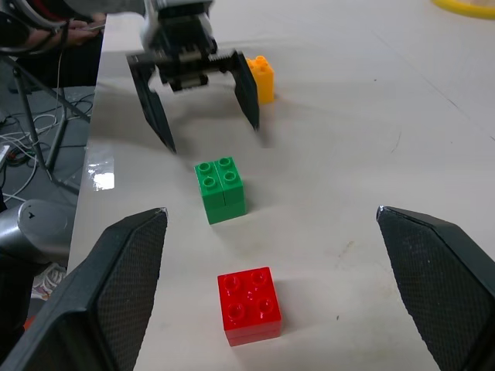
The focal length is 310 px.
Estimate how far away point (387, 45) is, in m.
0.414
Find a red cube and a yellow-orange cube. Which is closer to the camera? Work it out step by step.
Red cube: at (249, 304), depth ≈ 16.0 cm
Yellow-orange cube: at (261, 76), depth ≈ 30.5 cm
Depths: 16.0 < 30.5
Closer to the camera: red cube
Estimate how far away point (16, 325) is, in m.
0.357
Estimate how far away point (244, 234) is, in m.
0.231
